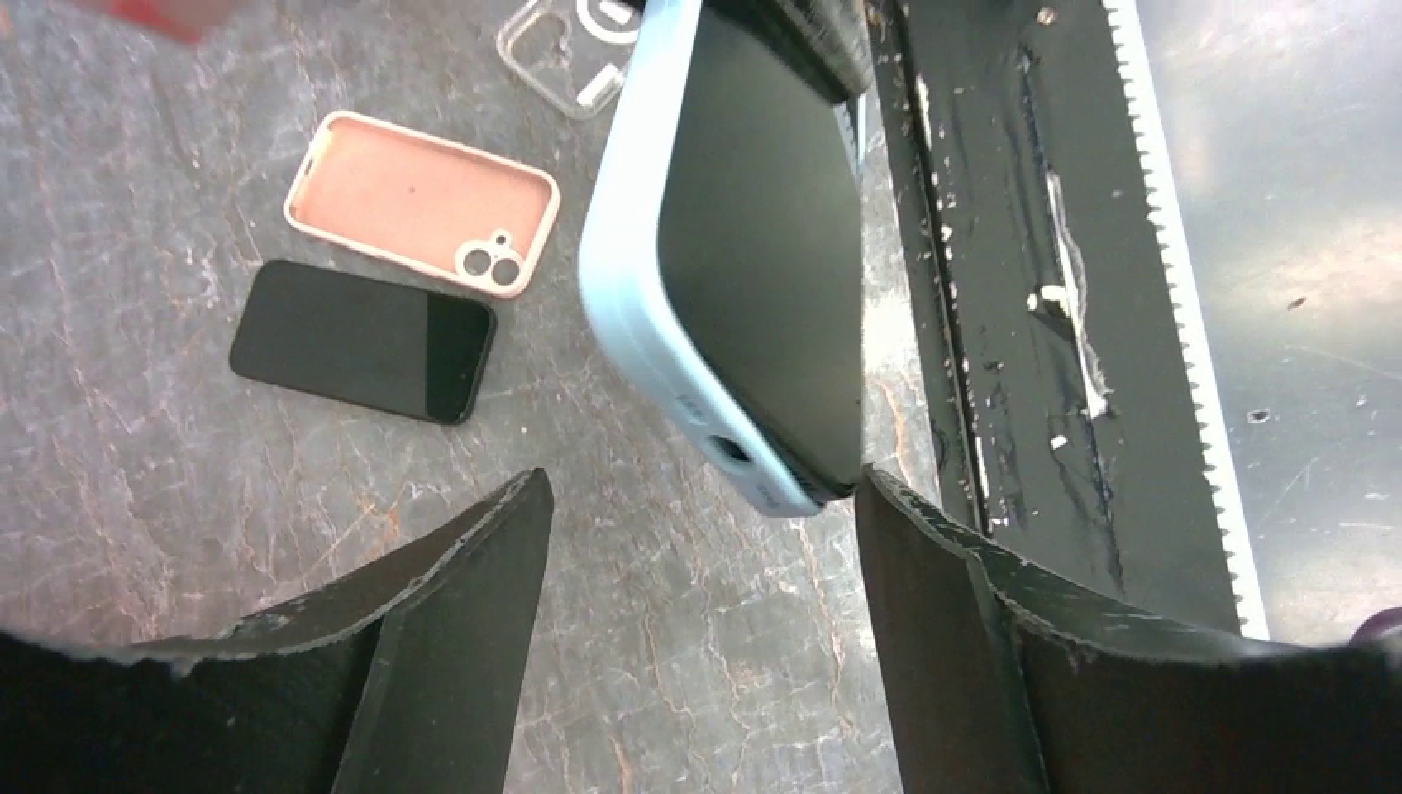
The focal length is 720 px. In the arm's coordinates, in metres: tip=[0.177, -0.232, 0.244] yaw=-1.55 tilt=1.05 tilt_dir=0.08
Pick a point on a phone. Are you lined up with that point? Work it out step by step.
Phone: at (761, 232)
Spot straight below the gripper: (755, 507)
Error right in the image ≈ 0.014 m
Error up in the image ≈ 0.042 m
Image right, in the arm's axes = (cos(yaw), sin(yaw)) = (cos(-1.55), sin(-1.55)) = (0.021, -1.000)
Image up, in the arm's axes = (-sin(yaw), cos(yaw)) = (1.000, 0.021)
Move = error right × image right + error up × image up = 0.014 × (0.021, -1.000) + 0.042 × (1.000, 0.021) = (0.042, -0.013) m
Goal = tip + move = (0.177, -0.232) + (0.042, -0.013) = (0.219, -0.245) m
Distance to move = √(0.042² + (-0.013)²) = 0.044 m
Lined up (within 0.02 m)? 0.044 ≥ 0.02, so no
